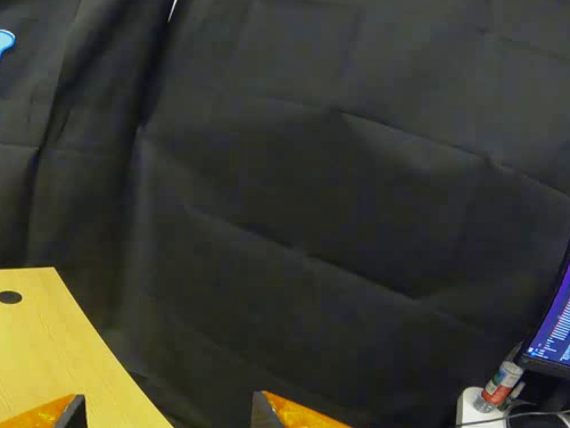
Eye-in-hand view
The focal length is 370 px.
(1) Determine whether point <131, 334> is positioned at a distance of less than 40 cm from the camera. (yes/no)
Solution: no
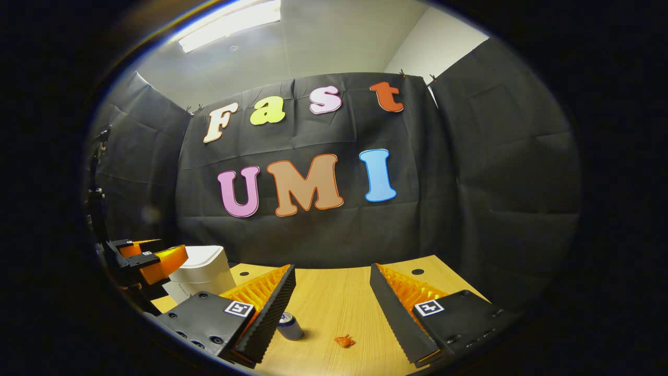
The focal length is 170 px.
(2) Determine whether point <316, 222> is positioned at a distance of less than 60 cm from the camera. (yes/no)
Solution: no
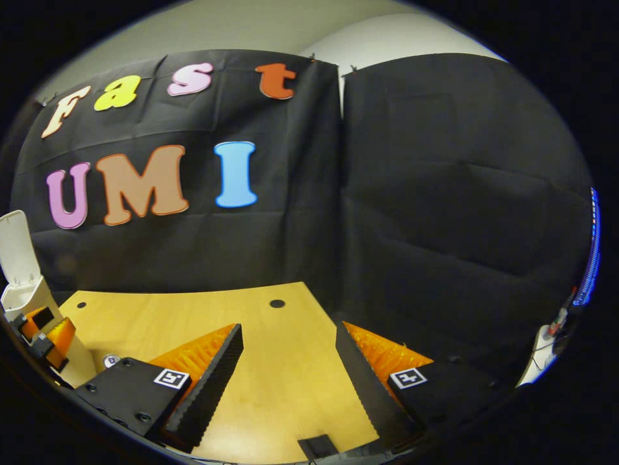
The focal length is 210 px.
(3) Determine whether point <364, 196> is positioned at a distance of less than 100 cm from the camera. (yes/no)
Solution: yes
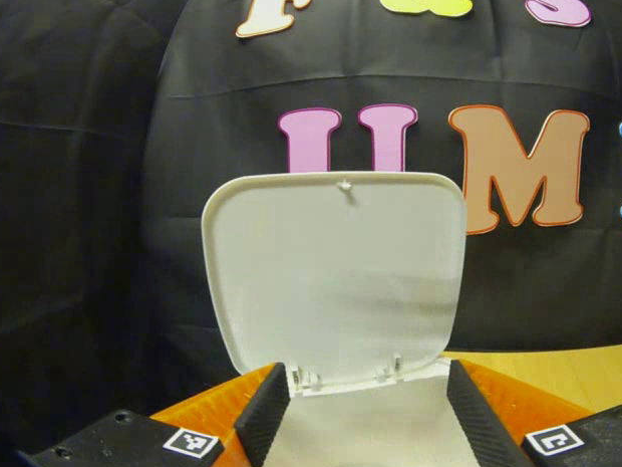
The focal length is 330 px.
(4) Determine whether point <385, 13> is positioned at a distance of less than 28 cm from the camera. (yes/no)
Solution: no
